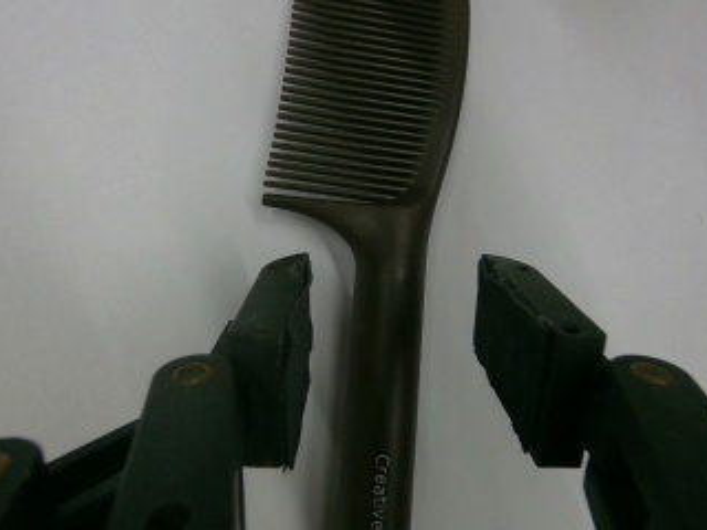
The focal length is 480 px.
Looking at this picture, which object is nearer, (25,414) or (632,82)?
(25,414)

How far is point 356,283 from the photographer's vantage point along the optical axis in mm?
124

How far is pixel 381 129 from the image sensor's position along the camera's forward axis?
131mm

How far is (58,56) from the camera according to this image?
0.119m

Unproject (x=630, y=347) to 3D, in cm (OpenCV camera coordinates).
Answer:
(8.9, 2.7, 15.4)

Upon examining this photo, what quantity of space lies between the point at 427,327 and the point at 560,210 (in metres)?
0.057

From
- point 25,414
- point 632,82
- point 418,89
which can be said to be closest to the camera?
point 25,414

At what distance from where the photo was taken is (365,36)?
0.133 metres

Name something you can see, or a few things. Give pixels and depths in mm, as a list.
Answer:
- comb [389,175]: 129 mm

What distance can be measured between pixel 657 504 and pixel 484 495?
98mm

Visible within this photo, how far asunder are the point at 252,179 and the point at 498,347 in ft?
0.252

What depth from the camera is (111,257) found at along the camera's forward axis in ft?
0.393

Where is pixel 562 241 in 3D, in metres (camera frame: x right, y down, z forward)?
(0.065, -0.007, 0.150)

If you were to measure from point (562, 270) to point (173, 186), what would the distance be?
0.116 meters

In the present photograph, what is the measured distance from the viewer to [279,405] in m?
0.070

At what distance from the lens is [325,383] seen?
0.130m

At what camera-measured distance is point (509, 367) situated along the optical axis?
8.6 cm
